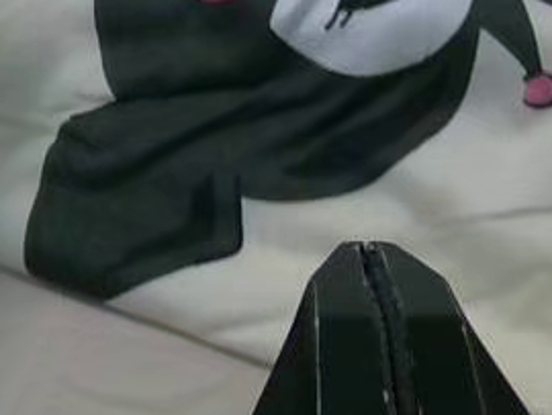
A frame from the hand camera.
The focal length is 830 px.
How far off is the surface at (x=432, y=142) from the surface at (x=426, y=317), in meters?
The distance from the surface at (x=426, y=317) to the surface at (x=432, y=142) is 0.15 m.
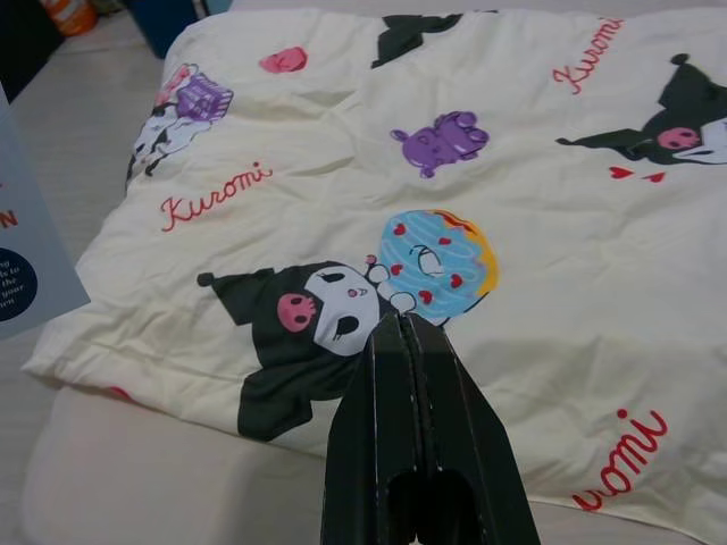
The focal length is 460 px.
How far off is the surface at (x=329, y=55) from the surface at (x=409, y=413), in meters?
The distance from the surface at (x=409, y=413) to the surface at (x=329, y=55) is 0.71 m.
